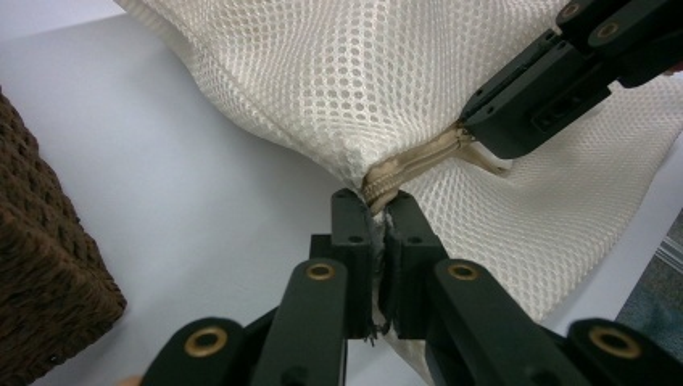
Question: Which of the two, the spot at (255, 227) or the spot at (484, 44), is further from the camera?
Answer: the spot at (255, 227)

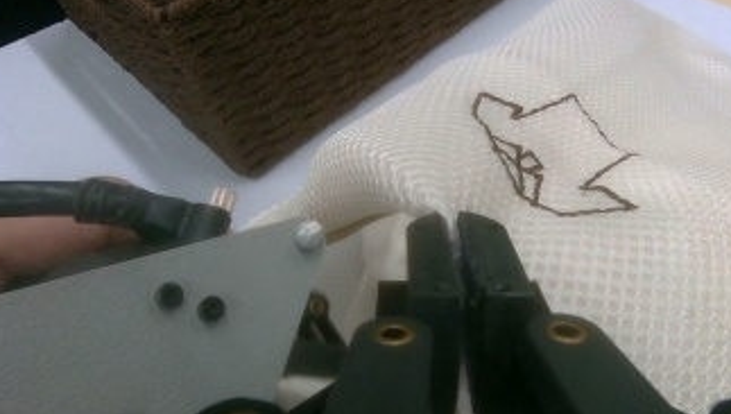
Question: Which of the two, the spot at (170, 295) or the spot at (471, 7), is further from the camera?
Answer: the spot at (471, 7)

